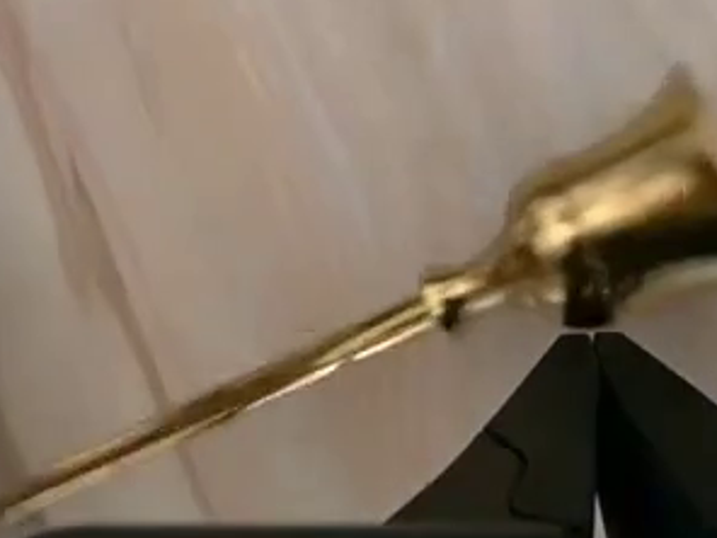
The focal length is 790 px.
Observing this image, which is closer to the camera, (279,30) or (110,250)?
(279,30)

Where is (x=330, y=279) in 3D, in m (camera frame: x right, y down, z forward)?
(-0.004, 0.002, 0.145)

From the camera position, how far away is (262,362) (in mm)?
156

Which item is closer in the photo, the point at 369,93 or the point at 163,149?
the point at 369,93

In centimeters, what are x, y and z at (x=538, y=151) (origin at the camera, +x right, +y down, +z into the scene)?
(2.9, -1.9, 12.1)

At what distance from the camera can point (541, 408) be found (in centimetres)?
7.9

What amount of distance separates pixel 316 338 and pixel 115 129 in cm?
5.9

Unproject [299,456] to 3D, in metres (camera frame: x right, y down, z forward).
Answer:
(-0.010, 0.035, 0.156)

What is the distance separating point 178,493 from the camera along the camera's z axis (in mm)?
173

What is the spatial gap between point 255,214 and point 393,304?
3.2 centimetres

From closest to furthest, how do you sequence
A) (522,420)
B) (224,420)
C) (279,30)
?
1. (522,420)
2. (279,30)
3. (224,420)

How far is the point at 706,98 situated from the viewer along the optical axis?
4.20 inches

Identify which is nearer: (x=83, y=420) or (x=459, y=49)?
(x=459, y=49)

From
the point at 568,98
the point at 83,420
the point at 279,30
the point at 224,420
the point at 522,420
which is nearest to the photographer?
the point at 522,420

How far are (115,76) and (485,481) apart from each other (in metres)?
0.13

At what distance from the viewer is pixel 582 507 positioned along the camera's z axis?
0.196 feet

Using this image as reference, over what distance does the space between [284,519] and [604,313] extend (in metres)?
0.08

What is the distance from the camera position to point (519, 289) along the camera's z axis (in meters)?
0.13

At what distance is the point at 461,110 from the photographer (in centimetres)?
12.7

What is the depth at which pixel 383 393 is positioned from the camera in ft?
0.47

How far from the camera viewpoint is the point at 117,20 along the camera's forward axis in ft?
0.53

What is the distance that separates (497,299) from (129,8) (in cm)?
9.1

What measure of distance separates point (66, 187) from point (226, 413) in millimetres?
58
